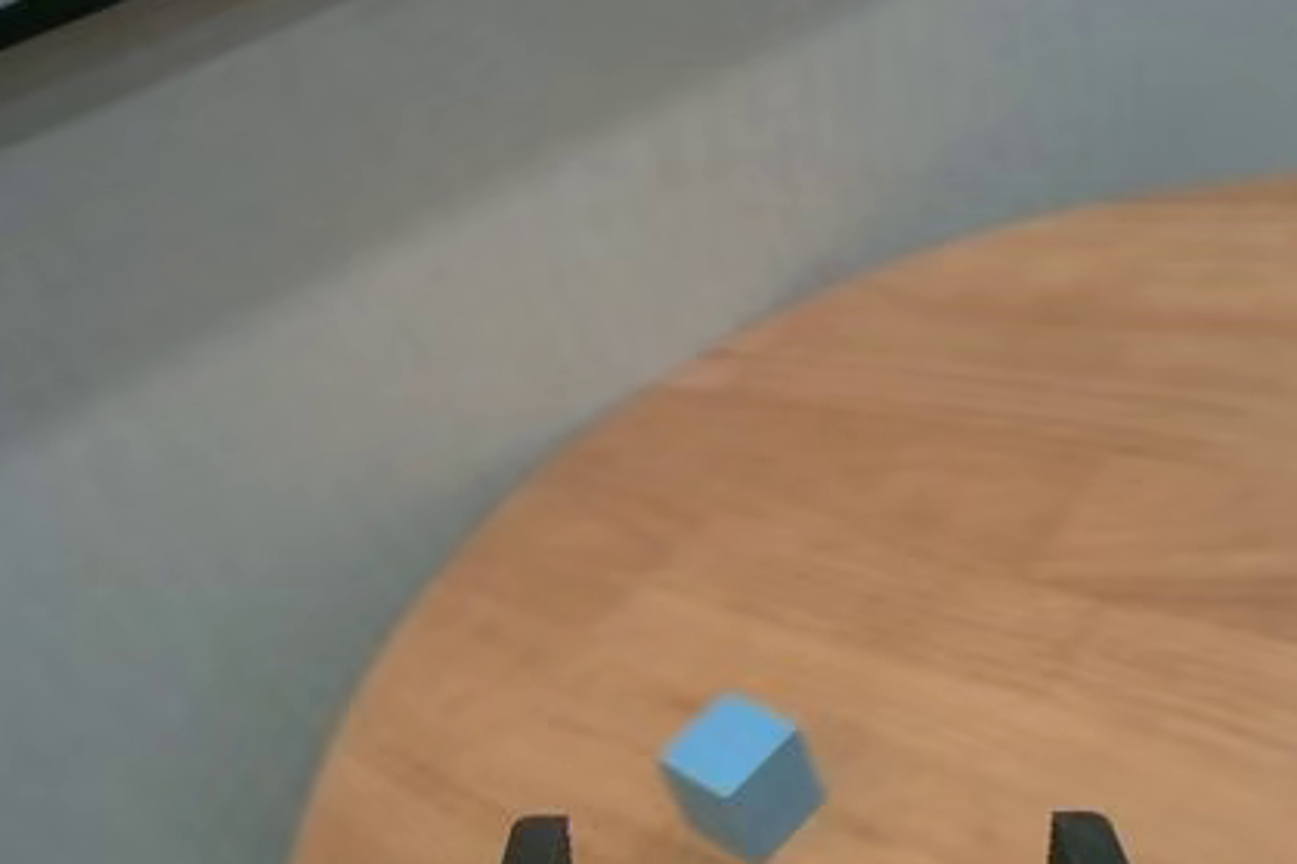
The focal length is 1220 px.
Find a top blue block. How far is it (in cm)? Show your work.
Position in the image: (728, 741)
Opposite edges: (688, 779), (762, 709)
Apparent span = √((762 − 688)² + (779 − 709)²) = 102 px
Real span ≈ 2.9 cm
Distance from the camera = focal length × real span / apparent span = 1220 × 2.9 / 102 = 34.7 cm
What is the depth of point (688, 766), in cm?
33.5
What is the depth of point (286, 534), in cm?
51.9
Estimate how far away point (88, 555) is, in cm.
47.5
